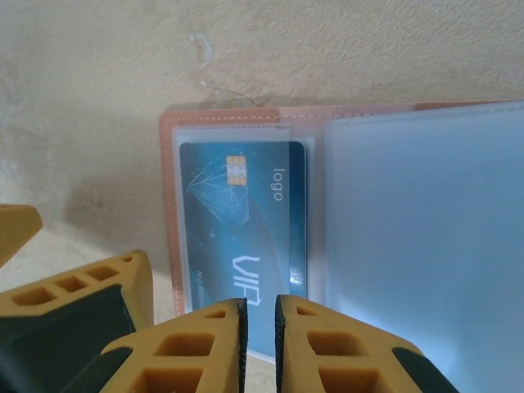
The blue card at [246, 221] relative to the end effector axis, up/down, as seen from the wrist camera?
up 0.7 centimeters
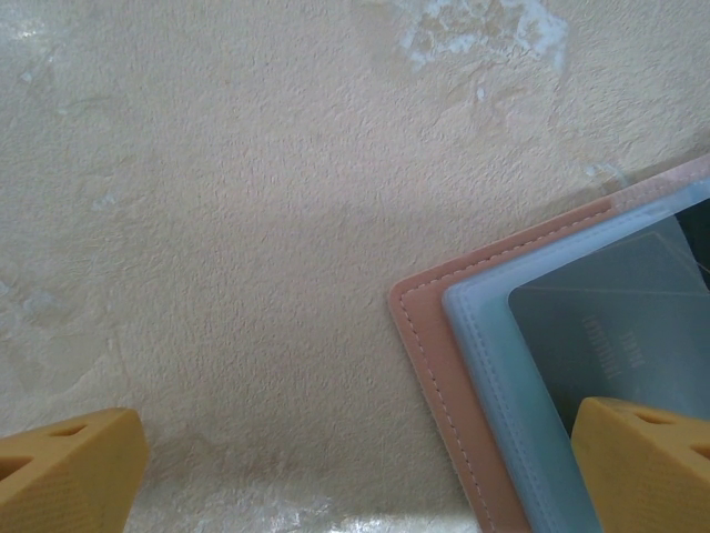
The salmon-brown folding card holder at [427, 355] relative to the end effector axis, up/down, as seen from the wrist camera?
up 0.5 centimeters
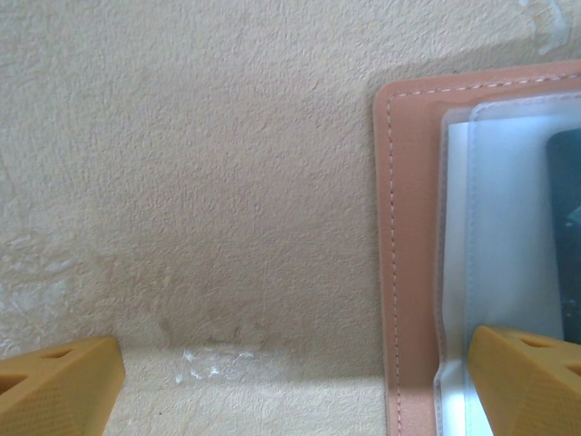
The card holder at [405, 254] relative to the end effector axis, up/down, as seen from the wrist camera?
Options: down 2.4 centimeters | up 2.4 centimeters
up 2.4 centimeters
